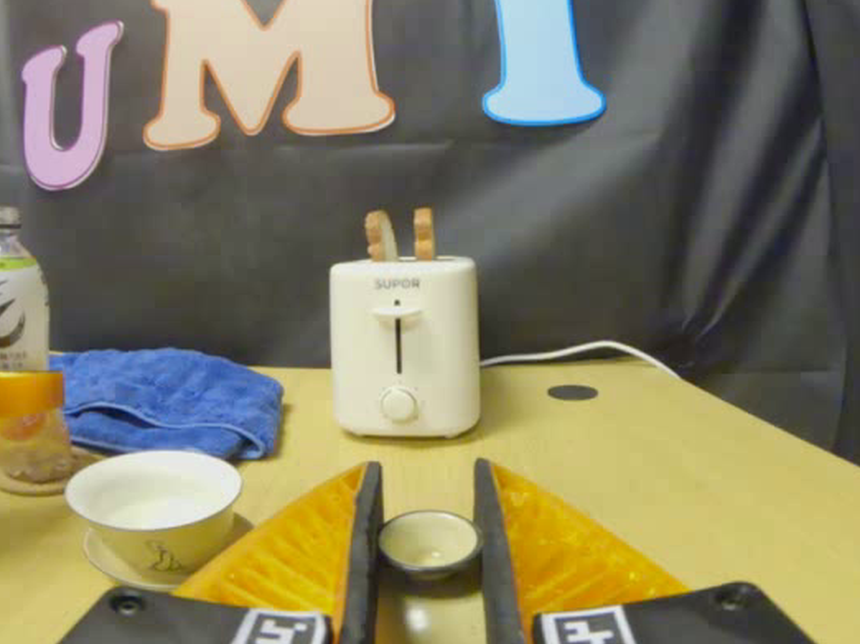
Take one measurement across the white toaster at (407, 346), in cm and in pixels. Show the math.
Real size ≈ 13.6 cm
Edges: (331, 346), (478, 346)
Apparent size = 478 − 331 = 147 px
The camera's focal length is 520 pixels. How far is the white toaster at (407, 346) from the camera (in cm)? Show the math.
Distance from the camera = focal length × real size / apparent size = 520 × 13.6 / 147 = 48.1 cm
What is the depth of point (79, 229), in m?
0.76
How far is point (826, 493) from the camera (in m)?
0.26
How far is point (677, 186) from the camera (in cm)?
74.7
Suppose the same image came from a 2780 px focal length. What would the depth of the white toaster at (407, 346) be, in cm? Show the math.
Distance from the camera = focal length × real size / apparent size = 2780 × 13.6 / 147 = 257.2 cm
